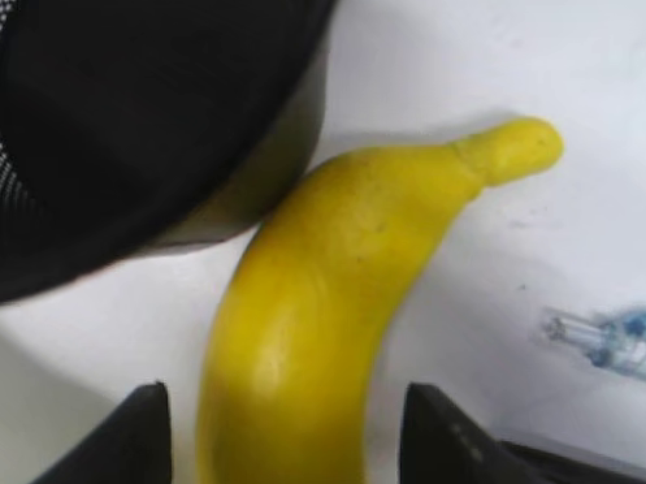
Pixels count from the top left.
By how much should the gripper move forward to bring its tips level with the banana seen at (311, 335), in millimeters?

9 mm

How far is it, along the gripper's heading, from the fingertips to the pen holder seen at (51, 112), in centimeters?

5.2 cm

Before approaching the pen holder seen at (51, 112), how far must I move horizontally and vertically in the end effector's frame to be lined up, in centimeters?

left by 5.4 cm and up by 5.4 cm

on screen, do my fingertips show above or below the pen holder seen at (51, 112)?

below

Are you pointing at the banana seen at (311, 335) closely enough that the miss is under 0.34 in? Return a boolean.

false

